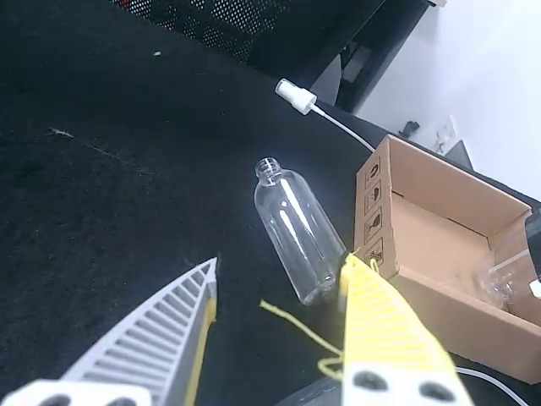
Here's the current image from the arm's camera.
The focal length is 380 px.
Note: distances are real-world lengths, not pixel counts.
### Straight-line distance, point (98, 80) to point (16, 68)?
0.060m.

### Relative to the camera, is point (48, 275) nearer than point (16, 68)?
Yes.

### Report the depth value at point (98, 80).
0.323m.

### Does point (406, 202) lie beyond 0.93m of the camera?
No.

### For this photo, is point (97, 43) or point (454, 57) closer to the camera?
Point (97, 43).

### Depth estimate for point (56, 233), please.
0.224m.

